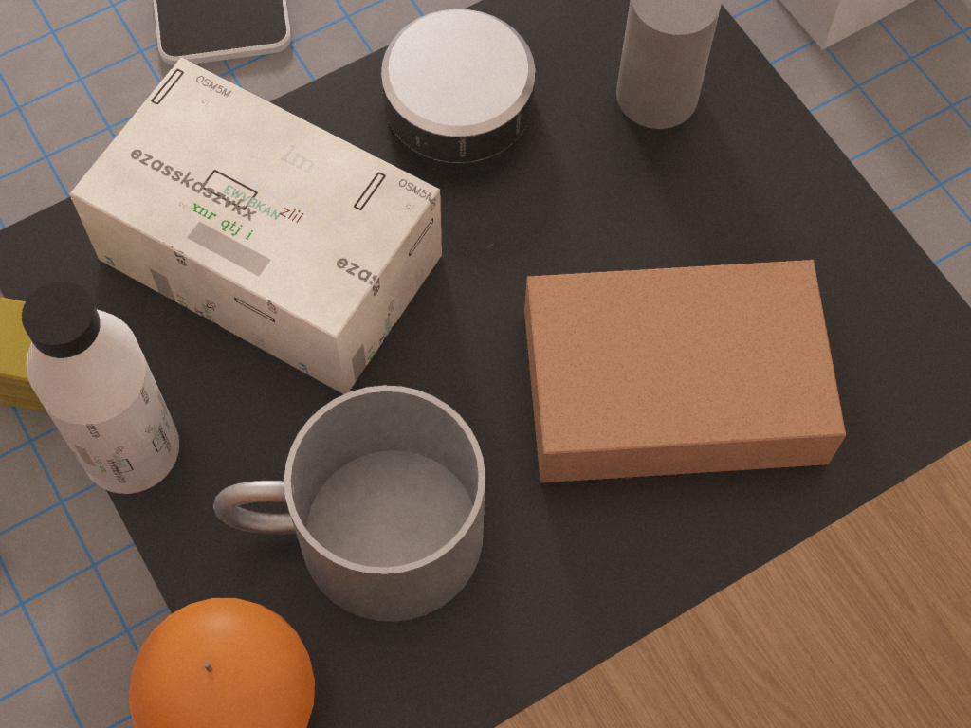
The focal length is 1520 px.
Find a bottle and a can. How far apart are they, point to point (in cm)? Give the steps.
Bottle: pixel (98, 390), depth ≈ 66.7 cm
Can: pixel (458, 85), depth ≈ 83.3 cm
Gap across the image ≈ 22.5 cm
Depth gap = 83.3 - 66.7 = 16.6 cm
Distance = sqrt(gap across the image^2 + depth gap^2) = sqrt(22.5^2 + 16.6^2) = 28.0 cm
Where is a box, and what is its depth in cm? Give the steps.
Pixel: (262, 223)
Edges: (114, 139), (409, 301)
Size in the image = sqrt((409 - 114)^2 + (301 - 139)^2) = 337 px
Real size ≈ 17.2 cm
Distance from the camera = focal length * real size / size in the image = 1520 * 17.2 / 337 = 77.6 cm
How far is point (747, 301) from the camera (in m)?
0.77
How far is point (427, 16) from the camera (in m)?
0.85
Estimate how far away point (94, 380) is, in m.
0.66
